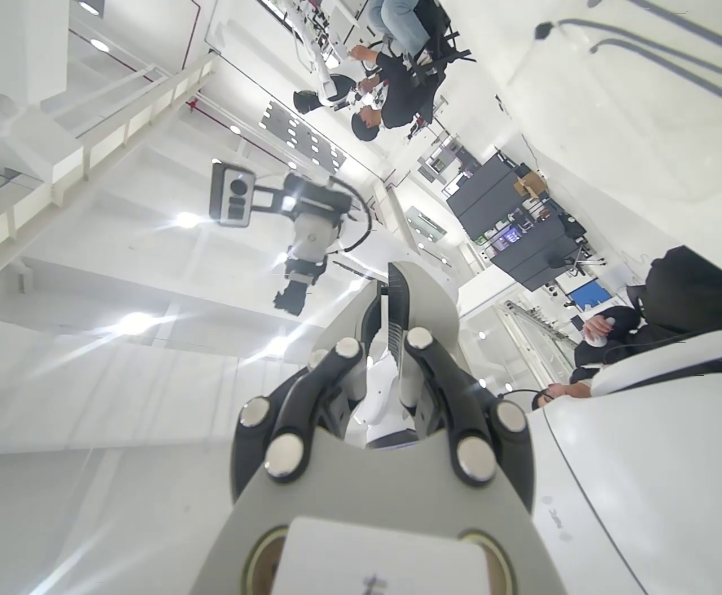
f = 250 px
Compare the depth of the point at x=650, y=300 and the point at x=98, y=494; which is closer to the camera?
The point at x=650, y=300.
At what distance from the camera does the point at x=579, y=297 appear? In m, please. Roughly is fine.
4.8 m.
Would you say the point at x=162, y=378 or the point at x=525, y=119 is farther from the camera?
The point at x=162, y=378.
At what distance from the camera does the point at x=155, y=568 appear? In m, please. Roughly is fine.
2.8 m.
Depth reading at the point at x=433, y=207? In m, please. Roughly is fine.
6.3 m.
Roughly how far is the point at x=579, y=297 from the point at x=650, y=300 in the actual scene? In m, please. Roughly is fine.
4.8 m.
